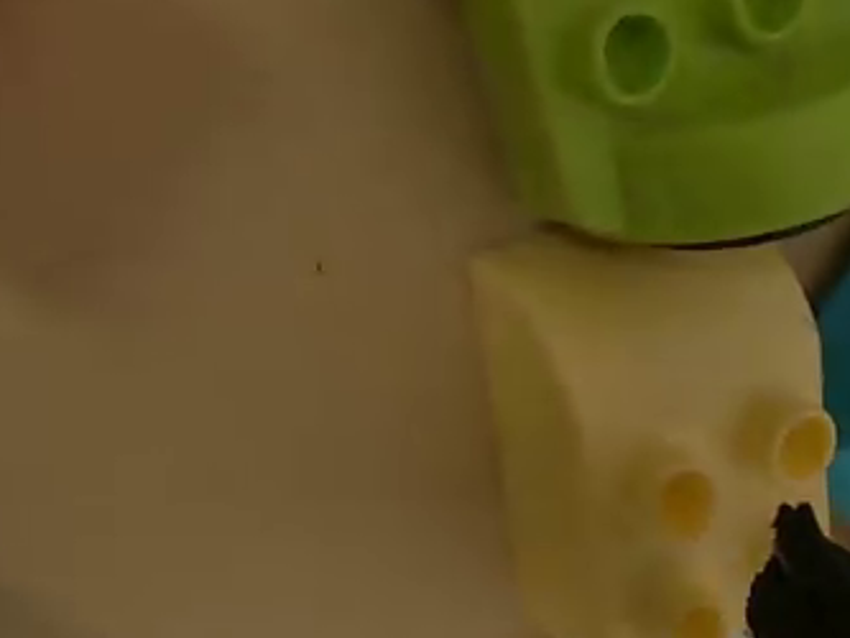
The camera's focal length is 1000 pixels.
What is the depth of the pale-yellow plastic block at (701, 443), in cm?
10.8
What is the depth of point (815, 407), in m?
0.11
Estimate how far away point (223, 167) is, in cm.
10.3
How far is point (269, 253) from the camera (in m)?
0.11
